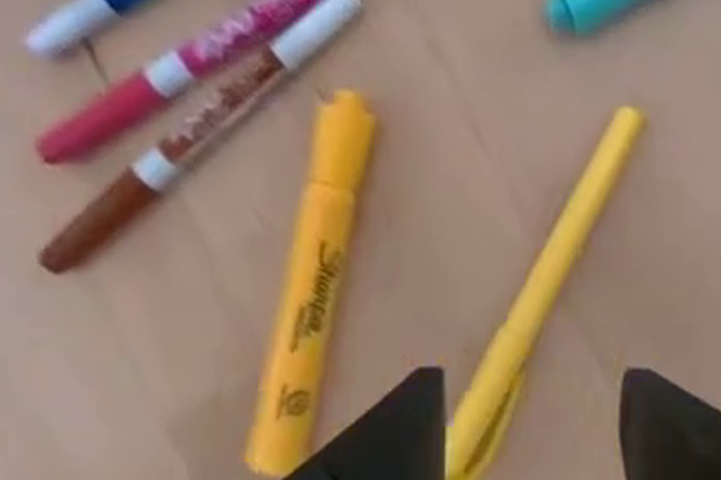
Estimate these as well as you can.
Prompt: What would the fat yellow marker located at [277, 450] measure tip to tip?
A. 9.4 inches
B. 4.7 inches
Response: B.

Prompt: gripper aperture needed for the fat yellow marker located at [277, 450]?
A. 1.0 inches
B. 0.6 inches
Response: B.

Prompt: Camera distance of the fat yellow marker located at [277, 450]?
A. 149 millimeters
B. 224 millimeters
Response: B.

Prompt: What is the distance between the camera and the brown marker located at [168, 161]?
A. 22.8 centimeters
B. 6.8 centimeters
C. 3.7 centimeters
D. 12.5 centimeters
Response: A.

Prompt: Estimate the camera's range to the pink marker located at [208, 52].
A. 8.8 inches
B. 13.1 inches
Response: A.

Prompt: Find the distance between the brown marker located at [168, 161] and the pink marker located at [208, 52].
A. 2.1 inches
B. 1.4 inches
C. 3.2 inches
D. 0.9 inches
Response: B.

